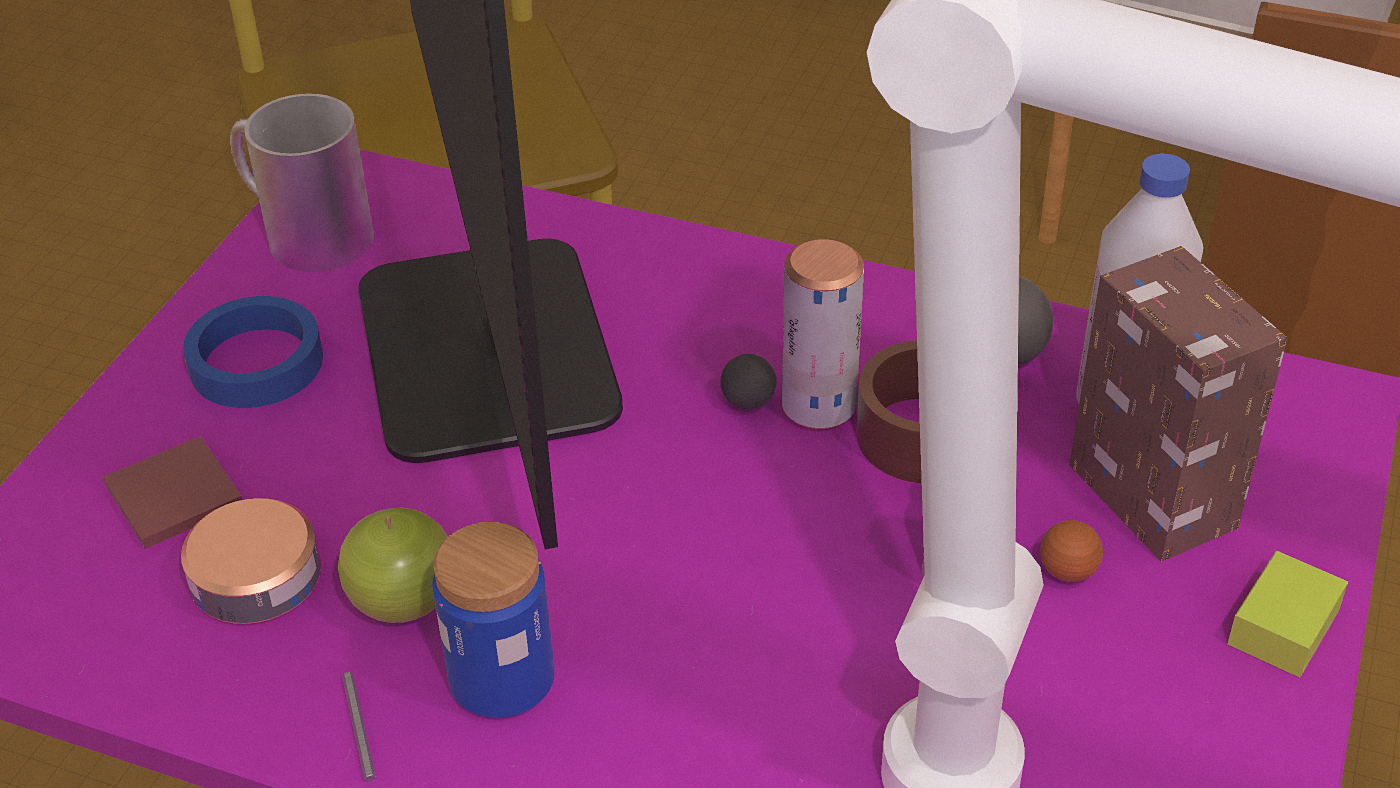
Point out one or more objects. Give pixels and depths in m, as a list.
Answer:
- box [1287,613]: 1.153 m
- tile [171,491]: 1.274 m

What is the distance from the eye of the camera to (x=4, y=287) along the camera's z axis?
2956mm

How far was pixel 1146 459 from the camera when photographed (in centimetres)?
119.9

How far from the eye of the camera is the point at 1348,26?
239.1cm

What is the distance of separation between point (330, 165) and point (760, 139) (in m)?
1.873

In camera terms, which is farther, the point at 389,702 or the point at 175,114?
the point at 175,114

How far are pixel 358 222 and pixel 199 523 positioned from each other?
1.080 feet

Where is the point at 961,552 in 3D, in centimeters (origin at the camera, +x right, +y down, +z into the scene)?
(13.1, 7.9, 94.0)

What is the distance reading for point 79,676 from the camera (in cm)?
116.9

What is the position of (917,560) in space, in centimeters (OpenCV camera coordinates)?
(14.3, 10.9, 122.9)

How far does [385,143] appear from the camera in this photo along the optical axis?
2.430 m

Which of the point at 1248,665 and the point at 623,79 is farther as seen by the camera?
the point at 623,79

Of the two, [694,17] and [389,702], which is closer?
[389,702]

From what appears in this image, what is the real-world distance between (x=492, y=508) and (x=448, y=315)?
0.197 metres

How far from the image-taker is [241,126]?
1.449 metres

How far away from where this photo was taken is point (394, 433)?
1.311 meters

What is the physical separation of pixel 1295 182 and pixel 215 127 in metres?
1.813

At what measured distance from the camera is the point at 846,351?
1.274 m
